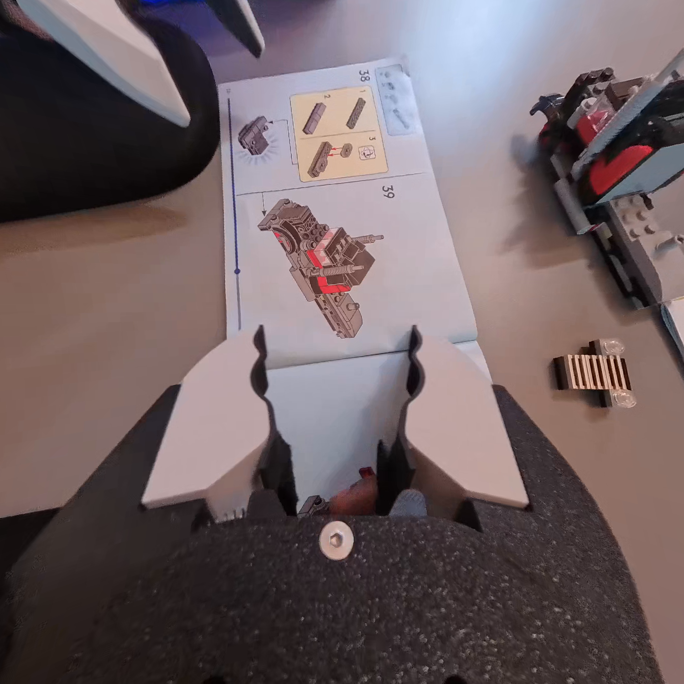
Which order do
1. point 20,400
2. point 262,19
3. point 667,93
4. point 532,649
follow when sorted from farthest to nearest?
point 262,19 > point 20,400 > point 667,93 > point 532,649

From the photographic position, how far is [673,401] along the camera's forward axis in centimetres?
13.8

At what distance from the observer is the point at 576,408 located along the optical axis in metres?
0.139

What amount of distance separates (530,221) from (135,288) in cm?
22.5

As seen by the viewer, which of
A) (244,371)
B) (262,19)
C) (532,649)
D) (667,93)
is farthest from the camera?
(262,19)

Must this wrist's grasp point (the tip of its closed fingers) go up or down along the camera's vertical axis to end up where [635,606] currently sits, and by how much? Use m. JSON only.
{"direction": "down", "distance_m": 0.051}

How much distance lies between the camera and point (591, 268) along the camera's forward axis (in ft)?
0.511

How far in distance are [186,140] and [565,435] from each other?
0.252m

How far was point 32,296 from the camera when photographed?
0.521ft

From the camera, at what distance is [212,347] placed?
15.0 cm

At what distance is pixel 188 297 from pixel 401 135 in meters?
0.161

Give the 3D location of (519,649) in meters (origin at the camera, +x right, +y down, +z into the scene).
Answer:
(0.024, 0.042, 0.039)

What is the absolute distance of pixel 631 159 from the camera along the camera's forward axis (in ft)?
0.397

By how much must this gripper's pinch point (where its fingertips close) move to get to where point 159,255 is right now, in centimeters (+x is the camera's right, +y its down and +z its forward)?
(-10.2, -4.1, 1.9)

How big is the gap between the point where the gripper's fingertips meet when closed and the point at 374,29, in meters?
0.219

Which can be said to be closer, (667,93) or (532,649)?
(532,649)

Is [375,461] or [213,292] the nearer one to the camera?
[375,461]

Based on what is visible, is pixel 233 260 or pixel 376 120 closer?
pixel 233 260

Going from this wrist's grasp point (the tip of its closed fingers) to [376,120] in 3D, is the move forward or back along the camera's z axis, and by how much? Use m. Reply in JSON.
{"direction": "forward", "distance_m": 0.038}

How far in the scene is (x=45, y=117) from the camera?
164mm

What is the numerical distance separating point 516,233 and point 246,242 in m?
0.153

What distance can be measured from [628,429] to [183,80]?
11.98 inches

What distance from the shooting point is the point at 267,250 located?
0.531ft

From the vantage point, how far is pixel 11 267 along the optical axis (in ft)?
0.536

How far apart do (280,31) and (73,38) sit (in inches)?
6.09

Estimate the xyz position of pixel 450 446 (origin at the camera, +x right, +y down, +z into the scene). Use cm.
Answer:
(2.7, 2.6, 7.1)

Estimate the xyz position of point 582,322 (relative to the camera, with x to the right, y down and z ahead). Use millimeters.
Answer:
(125, -10, 149)
